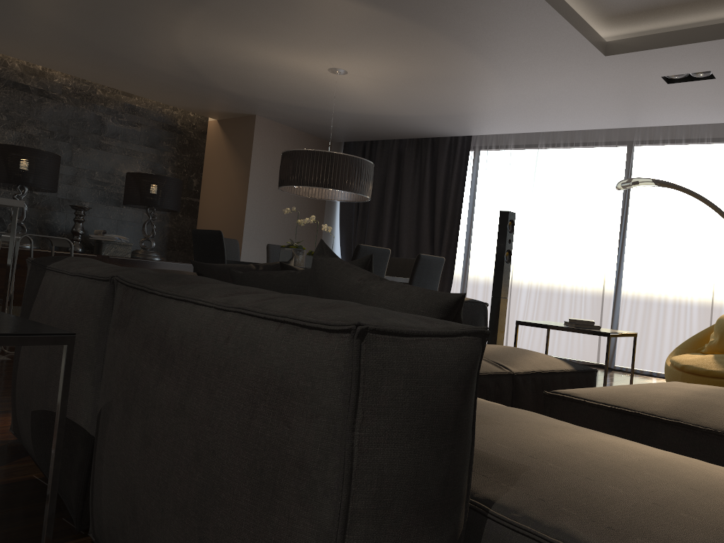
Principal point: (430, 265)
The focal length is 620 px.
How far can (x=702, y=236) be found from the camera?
6329 millimetres

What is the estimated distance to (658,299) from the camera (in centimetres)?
652

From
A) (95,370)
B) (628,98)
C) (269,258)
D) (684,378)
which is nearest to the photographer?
(95,370)

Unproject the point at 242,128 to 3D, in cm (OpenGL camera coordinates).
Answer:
(-225, 164, -744)

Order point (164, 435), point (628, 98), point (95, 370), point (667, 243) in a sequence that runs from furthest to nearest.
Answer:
1. point (667, 243)
2. point (628, 98)
3. point (95, 370)
4. point (164, 435)

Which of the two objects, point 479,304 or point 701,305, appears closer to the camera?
point 479,304

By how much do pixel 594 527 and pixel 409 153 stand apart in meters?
7.32

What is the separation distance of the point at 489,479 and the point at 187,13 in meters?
4.43

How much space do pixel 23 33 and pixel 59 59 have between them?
0.65 metres

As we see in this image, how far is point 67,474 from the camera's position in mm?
1651

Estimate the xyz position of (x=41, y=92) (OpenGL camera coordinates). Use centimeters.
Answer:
(-398, 177, -636)

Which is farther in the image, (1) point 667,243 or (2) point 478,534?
(1) point 667,243

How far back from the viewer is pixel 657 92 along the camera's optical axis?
518cm

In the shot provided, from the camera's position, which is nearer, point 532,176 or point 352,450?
point 352,450

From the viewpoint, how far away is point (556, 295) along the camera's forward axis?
23.2 feet

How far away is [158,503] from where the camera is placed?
43.5 inches

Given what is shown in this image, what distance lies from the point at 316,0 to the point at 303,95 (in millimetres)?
2315

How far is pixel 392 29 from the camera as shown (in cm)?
441

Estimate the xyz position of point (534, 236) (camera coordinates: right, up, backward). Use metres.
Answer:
(1.22, 0.34, -7.28)

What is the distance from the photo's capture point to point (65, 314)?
1807 millimetres

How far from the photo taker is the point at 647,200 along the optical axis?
6.59m

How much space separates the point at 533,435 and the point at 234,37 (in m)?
4.47

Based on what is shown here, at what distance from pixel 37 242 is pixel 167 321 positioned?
6232mm
